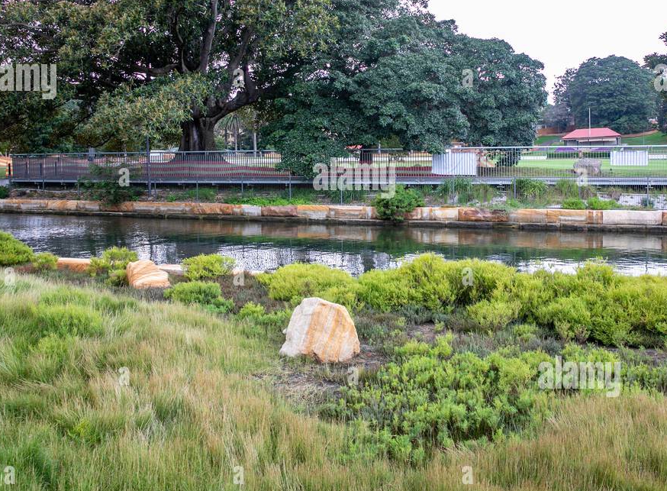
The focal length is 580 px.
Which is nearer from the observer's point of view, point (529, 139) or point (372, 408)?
point (372, 408)

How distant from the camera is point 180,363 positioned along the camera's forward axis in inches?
190

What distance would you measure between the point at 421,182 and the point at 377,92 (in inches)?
150

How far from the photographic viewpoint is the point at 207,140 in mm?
27281

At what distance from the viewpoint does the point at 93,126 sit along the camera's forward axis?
63.1 ft

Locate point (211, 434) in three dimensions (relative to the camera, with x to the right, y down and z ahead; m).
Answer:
(-0.71, 1.10, 3.47)

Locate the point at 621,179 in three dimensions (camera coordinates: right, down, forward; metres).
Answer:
(10.20, -2.32, 20.05)

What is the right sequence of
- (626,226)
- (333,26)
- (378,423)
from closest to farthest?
(378,423), (626,226), (333,26)

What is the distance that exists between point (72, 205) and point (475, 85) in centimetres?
1771

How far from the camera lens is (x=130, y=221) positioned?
2191cm

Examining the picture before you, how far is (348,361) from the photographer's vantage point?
551 centimetres

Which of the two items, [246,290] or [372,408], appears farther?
[246,290]

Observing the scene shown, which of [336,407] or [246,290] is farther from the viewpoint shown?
[246,290]

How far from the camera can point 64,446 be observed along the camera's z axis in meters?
3.31

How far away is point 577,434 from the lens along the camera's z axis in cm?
339

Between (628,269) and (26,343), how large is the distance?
33.9 feet

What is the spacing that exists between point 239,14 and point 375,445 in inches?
786

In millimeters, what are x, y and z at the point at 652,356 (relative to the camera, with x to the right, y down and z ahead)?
(2997, 1045, 5407)

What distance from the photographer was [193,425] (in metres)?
3.67

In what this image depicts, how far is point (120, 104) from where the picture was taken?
19.3 meters

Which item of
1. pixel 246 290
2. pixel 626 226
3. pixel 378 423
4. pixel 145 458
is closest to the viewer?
pixel 145 458

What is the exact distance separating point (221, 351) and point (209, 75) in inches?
751

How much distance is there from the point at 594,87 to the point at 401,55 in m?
63.2
